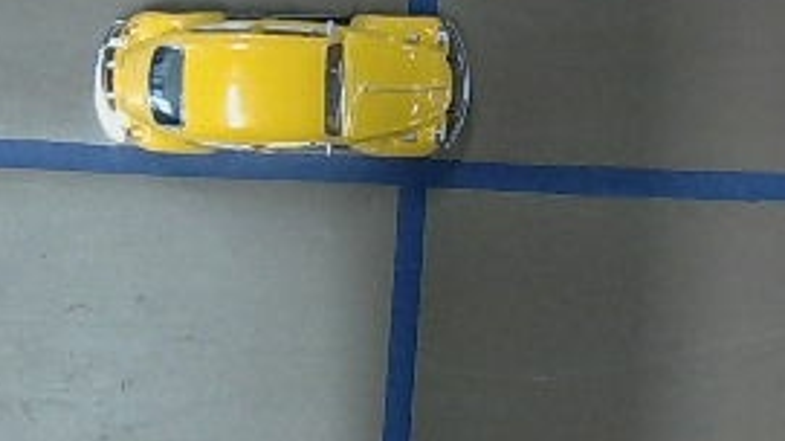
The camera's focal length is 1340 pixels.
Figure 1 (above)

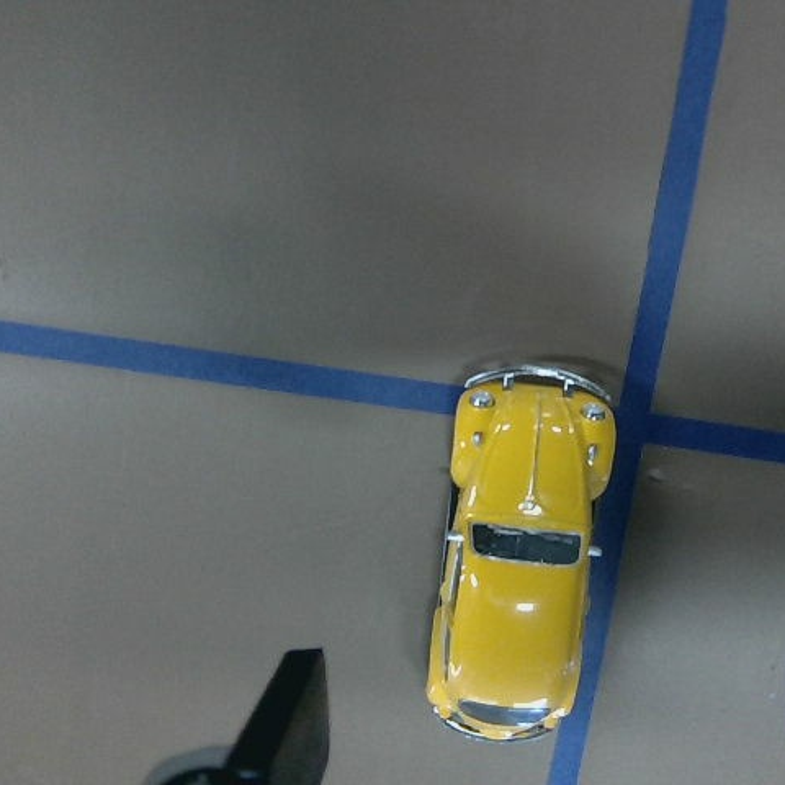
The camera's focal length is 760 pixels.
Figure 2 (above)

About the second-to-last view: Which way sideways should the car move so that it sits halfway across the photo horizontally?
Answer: right
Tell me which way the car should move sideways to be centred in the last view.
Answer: left
